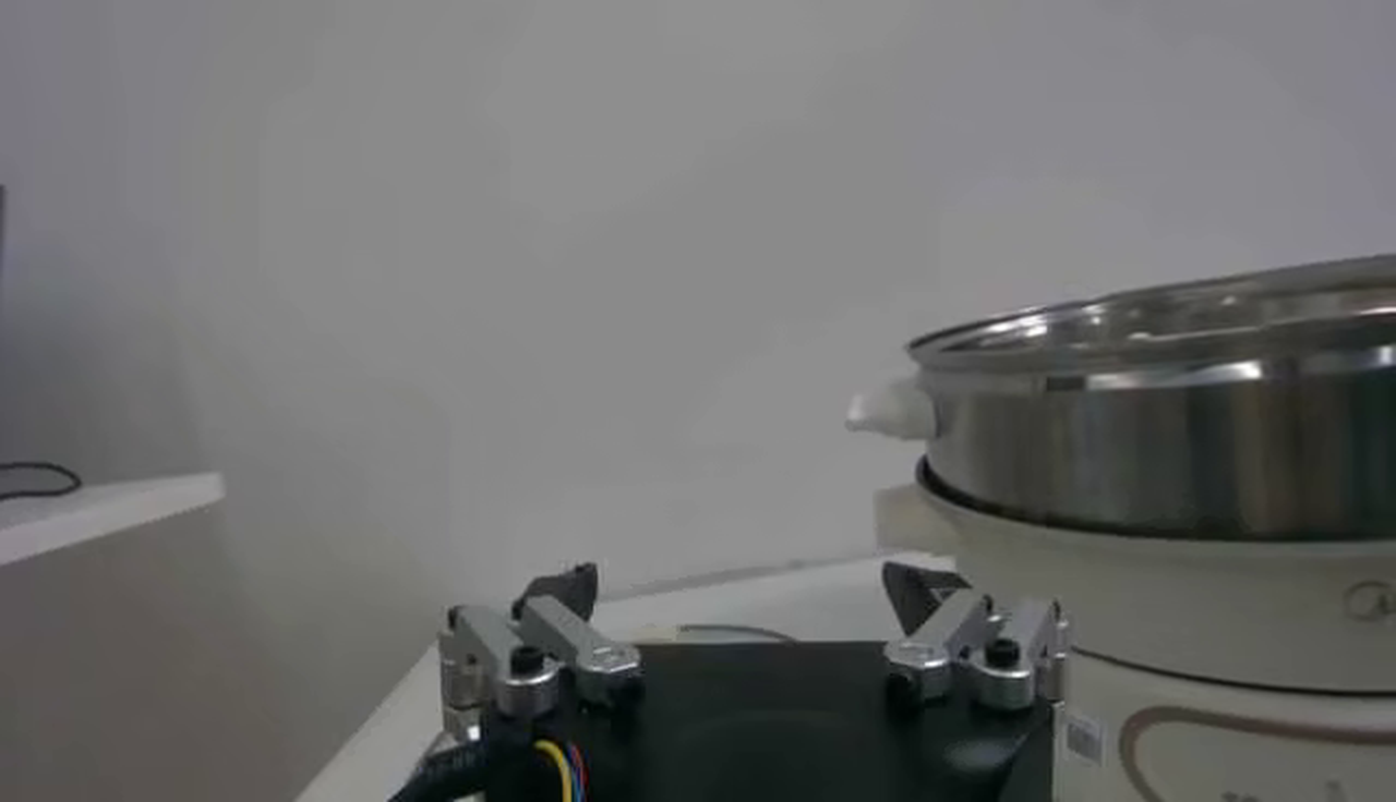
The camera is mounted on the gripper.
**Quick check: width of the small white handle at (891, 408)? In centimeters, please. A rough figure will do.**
It measures about 4 centimeters.

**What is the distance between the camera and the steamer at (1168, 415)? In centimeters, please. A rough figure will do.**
Close to 25 centimeters.

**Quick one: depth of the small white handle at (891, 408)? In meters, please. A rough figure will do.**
I'd say 0.36 meters.

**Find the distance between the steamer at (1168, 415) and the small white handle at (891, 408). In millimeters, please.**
Approximately 131 millimeters.

